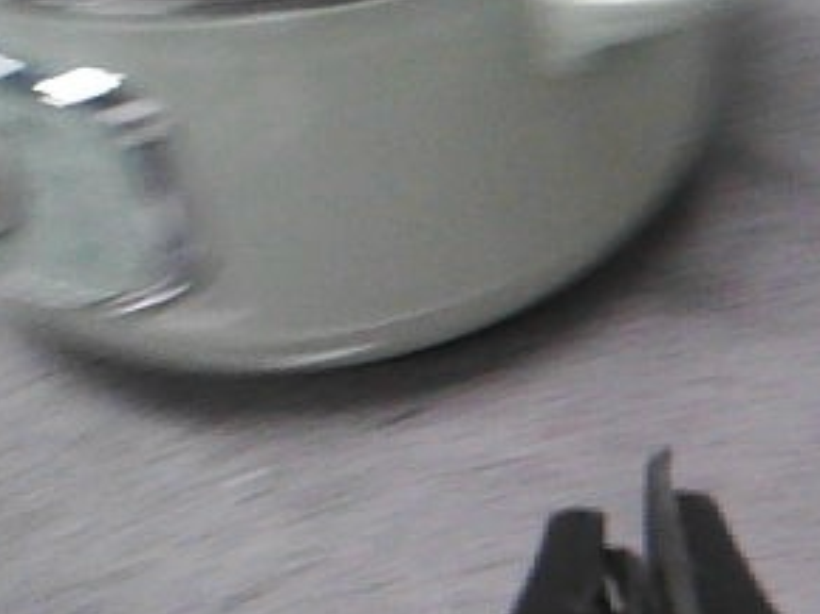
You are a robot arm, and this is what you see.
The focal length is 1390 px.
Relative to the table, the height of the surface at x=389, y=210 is 0.074 m.
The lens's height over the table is 0.304 m.
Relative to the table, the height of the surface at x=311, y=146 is 0.098 m.
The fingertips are 0.202 m off the table.
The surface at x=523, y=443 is 0.000 m above the table.
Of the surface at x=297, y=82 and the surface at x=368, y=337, the surface at x=368, y=337 is lower.
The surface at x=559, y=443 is 0.000 m above the table.
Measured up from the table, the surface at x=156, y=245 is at 0.077 m.
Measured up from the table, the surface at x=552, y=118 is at 0.085 m.
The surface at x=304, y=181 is 0.088 m above the table.
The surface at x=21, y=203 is 0.083 m above the table.
